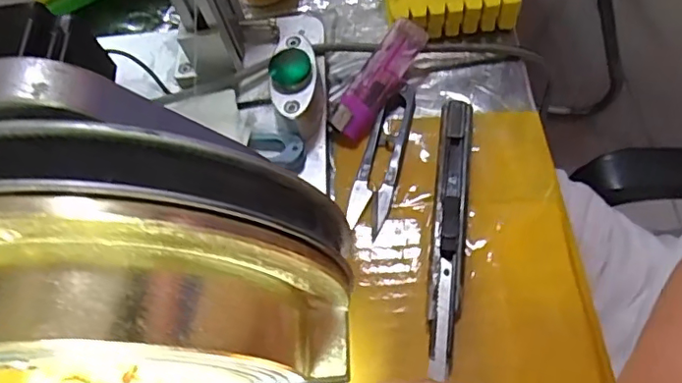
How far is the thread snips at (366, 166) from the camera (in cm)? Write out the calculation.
Edges: (415, 88), (372, 239)
Actual size ≈ 9.2 cm
Size in pixels = √((415 − 372)² + (239 − 88)²) = 157 px
Focal length ≈ 560 px
Distance from the camera = focal length × actual size ÷ size in pixels = 560 × 9.2 ÷ 157 = 32.8 cm
